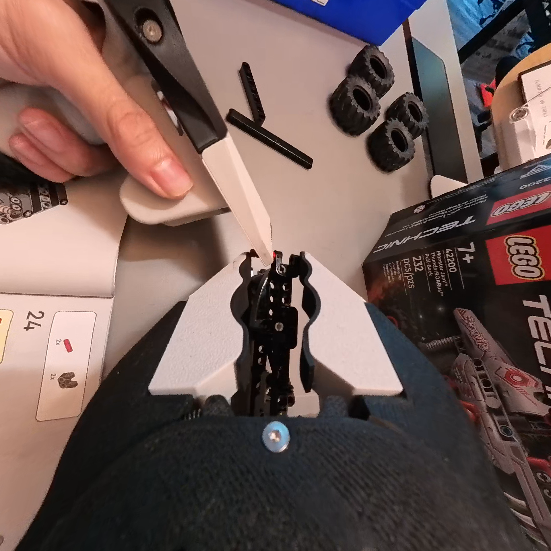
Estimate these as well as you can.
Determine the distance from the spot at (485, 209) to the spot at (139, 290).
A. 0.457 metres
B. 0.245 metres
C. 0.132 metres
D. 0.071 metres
B. 0.245 metres
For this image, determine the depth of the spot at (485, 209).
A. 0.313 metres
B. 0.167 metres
B. 0.167 metres
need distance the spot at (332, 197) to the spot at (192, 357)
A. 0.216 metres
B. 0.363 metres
A. 0.216 metres
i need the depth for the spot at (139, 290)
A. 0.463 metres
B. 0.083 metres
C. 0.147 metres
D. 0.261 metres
C. 0.147 metres
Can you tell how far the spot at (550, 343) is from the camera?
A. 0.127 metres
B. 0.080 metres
A. 0.127 metres
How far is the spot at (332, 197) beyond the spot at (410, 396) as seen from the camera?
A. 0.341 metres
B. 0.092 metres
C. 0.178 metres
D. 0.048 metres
C. 0.178 metres
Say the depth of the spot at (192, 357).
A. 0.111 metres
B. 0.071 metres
B. 0.071 metres
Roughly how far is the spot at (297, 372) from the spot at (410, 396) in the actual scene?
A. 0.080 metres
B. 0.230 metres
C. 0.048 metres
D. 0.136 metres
D. 0.136 metres
